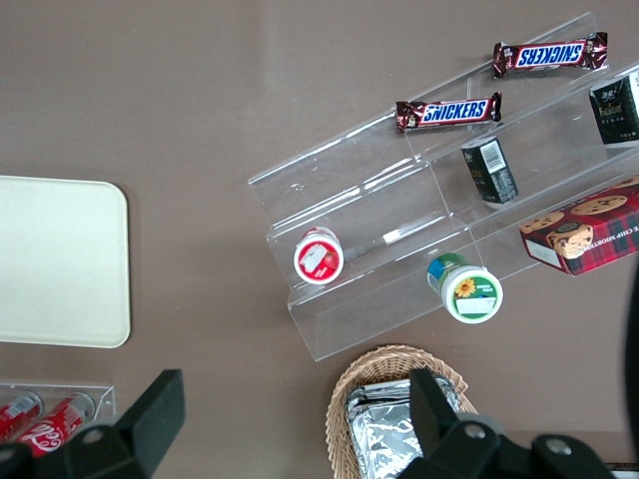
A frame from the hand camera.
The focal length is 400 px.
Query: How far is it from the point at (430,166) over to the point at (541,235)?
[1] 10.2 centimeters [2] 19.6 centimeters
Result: 2
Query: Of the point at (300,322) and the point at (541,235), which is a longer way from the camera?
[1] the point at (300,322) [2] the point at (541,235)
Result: 1
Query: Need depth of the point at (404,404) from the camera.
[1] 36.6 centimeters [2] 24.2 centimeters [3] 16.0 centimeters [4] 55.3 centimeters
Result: 4
